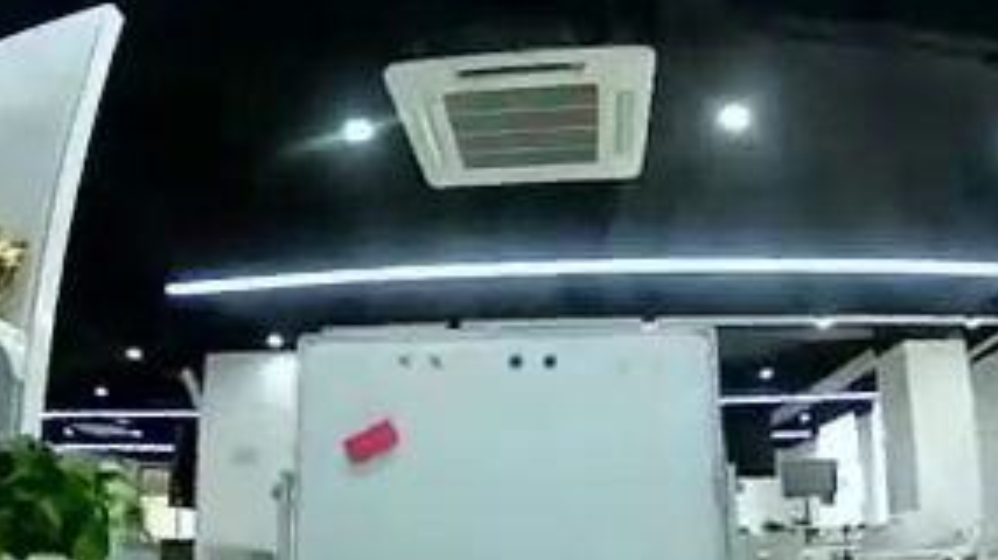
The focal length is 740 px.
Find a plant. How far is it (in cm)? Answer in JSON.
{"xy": [12, 498], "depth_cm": 86.7}
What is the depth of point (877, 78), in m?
3.006
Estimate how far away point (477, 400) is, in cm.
150.9
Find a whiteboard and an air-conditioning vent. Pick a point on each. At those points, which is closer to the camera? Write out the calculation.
Whiteboard: at (551, 481), depth ≈ 146.0 cm
Air-conditioning vent: at (495, 120), depth ≈ 269.4 cm
Depths: 146.0 < 269.4
Closer: whiteboard
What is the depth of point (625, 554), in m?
1.417
